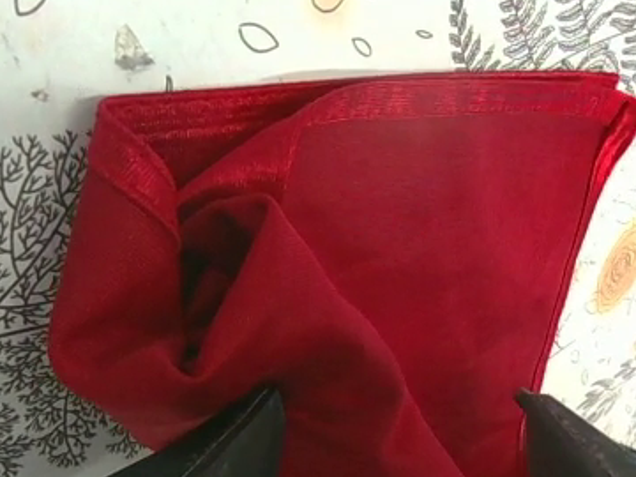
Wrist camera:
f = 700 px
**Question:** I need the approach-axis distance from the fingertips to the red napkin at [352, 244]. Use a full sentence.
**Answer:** The gripper's remaining advance to be level with the red napkin at [352, 244] is 4.0 cm.

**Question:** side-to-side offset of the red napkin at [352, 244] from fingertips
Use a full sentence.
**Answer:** Compared with the fingertips, the red napkin at [352, 244] sits off to the side by 1.2 cm left.

